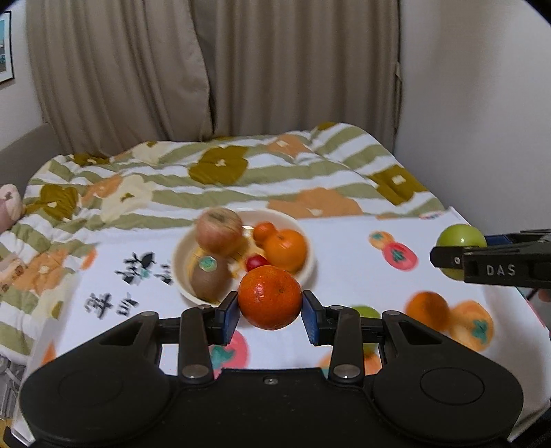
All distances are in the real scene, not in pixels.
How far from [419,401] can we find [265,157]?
94.2 centimetres

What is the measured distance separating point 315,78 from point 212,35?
22.47 inches

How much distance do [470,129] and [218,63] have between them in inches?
44.64

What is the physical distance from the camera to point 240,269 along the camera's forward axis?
35.3cm

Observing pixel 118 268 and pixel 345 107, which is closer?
pixel 118 268

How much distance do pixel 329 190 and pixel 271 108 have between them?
0.720m

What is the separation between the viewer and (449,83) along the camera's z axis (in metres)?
0.714

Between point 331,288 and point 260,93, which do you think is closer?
point 331,288

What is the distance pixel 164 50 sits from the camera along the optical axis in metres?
0.890

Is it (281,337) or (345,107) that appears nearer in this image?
(281,337)

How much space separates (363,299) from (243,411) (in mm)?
292

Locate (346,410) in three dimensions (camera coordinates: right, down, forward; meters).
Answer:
(0.017, 0.039, 0.047)

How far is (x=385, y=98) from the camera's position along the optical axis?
115.3 centimetres

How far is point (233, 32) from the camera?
945 mm

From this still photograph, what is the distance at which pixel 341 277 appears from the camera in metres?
0.340

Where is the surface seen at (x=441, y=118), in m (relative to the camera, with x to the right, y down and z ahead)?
(0.743, -0.525, 0.842)

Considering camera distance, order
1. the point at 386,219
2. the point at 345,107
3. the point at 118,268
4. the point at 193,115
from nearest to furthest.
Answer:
the point at 118,268
the point at 386,219
the point at 193,115
the point at 345,107

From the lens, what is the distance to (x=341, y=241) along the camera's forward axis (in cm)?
39.6

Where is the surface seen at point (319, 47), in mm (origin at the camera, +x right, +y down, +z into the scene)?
(247, -971, 1017)

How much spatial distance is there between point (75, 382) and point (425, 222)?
1.694ft

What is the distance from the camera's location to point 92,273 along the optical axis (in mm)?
358

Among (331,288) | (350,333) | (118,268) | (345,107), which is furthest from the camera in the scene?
(345,107)

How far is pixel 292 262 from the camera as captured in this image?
1.056 ft
